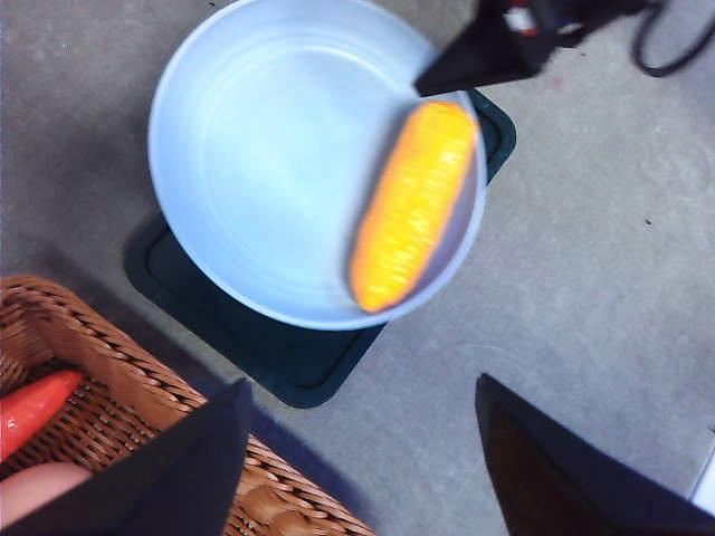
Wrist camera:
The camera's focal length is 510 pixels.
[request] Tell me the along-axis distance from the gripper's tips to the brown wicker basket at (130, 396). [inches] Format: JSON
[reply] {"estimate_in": 6}
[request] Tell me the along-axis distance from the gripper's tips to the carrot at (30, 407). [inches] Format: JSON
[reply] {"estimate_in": 5}
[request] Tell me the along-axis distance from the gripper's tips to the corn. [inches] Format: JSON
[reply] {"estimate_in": 8}
